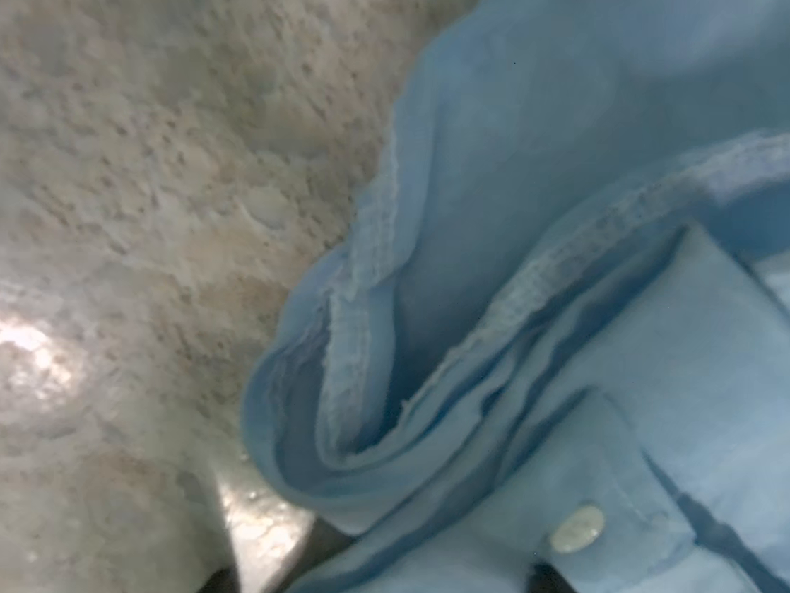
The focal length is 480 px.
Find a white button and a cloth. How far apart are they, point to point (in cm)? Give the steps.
White button: pixel (574, 536), depth ≈ 8.7 cm
Cloth: pixel (776, 32), depth ≈ 7.4 cm
Difference in the image plane ≈ 8.3 cm
Depth difference = 8.7 - 7.4 = 1.3 cm
Straight-line distance = sqrt(difference in the image plane^2 + depth difference^2) = sqrt(8.3^2 + 1.3^2) = 8.4 cm
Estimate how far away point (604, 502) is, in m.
0.085
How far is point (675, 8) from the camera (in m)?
0.072
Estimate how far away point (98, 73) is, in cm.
6.7
